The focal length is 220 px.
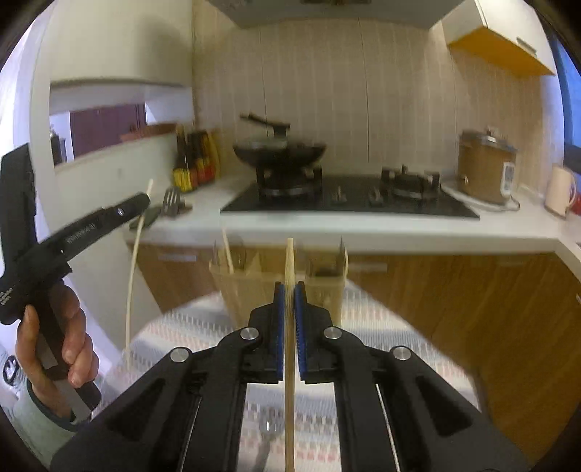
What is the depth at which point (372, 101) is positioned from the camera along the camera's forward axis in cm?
77.6

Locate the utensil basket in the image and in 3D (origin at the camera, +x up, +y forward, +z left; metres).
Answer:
(254, 287), at (-0.063, 0.273, 0.044)

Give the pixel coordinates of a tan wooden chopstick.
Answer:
[289, 363]

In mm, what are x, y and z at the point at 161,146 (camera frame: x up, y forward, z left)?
(356, 725, 505)

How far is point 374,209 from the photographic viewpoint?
1.709ft

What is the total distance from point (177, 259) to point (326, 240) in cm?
42.3

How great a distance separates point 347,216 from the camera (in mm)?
493

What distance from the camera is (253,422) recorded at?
21.7cm

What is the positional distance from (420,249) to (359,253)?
0.456 feet

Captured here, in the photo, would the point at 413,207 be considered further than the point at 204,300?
Yes

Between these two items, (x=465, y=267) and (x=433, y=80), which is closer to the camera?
(x=465, y=267)

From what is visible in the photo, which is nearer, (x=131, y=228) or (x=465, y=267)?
(x=465, y=267)

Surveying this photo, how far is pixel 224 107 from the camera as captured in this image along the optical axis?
89.0 cm

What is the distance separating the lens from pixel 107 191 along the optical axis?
1.642ft

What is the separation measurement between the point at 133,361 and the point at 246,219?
404mm

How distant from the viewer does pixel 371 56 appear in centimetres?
67.2

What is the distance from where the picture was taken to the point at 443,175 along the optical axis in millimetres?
849

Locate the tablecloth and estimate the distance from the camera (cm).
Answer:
(203, 326), 37.3 cm

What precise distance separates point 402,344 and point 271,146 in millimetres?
545

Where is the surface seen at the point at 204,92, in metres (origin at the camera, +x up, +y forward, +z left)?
(0.699, 0.860, 0.413)
